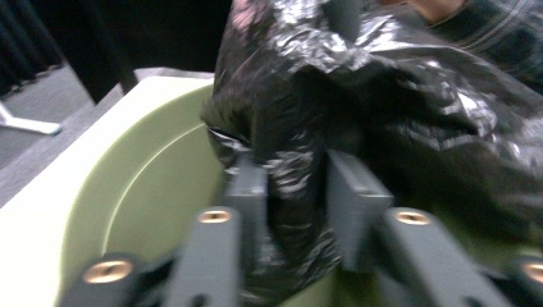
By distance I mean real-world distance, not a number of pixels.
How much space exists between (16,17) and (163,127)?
99.30 inches

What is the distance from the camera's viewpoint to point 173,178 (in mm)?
208

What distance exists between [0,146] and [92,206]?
198.7 centimetres

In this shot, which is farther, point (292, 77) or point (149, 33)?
point (149, 33)

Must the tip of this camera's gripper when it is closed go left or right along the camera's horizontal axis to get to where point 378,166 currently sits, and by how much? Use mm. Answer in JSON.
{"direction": "right", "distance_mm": 34}

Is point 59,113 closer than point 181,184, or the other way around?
point 181,184

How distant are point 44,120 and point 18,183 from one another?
1.778 ft

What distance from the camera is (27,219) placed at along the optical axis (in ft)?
1.210

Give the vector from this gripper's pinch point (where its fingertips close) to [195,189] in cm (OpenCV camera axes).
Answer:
(-7.0, 2.1, 10.8)

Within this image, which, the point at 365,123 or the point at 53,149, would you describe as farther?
the point at 53,149

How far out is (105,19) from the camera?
1.356 m

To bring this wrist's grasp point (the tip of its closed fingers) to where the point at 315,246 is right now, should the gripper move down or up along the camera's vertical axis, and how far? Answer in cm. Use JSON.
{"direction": "down", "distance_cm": 2.9}

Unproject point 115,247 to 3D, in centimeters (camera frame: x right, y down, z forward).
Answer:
(-8.9, 5.4, 15.7)

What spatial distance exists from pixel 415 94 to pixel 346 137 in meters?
0.025

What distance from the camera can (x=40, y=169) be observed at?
1.388 metres

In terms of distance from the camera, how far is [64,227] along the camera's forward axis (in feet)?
0.411

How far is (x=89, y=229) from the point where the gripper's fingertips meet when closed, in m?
0.111

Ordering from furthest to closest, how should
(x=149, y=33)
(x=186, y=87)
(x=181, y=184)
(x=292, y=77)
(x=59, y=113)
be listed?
(x=59, y=113), (x=149, y=33), (x=186, y=87), (x=181, y=184), (x=292, y=77)

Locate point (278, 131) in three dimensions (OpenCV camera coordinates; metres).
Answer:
(0.002, -0.007, 0.088)

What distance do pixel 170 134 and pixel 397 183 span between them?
15.6cm

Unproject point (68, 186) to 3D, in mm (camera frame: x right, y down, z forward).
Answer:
(-301, 48, 409)

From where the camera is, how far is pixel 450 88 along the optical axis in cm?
8.7

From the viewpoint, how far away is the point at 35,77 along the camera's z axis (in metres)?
2.062

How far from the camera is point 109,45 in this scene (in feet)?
4.653

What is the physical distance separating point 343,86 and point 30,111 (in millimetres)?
2337

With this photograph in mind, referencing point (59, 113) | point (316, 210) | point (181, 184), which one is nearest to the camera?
point (316, 210)

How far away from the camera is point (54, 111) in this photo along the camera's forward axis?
1.766 meters
